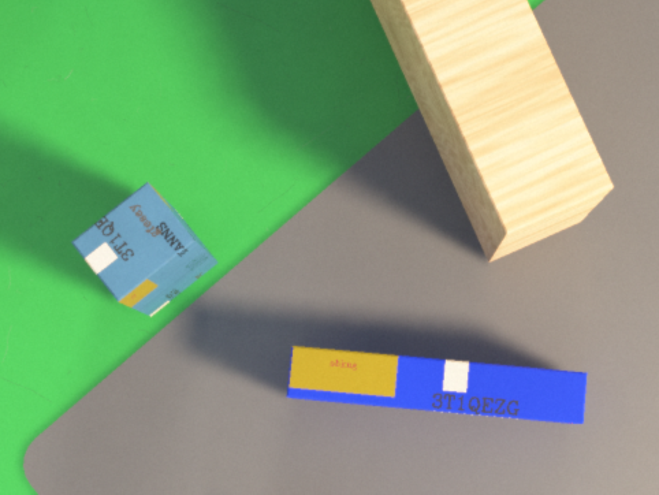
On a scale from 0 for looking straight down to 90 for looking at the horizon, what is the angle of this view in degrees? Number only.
6
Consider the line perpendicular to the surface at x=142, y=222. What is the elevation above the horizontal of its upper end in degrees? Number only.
90
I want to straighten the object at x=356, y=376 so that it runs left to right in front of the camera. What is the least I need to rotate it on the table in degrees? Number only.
6
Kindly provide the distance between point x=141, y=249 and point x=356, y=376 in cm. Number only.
11.5
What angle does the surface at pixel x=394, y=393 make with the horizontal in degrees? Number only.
0
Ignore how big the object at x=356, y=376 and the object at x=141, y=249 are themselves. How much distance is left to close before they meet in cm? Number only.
5.8
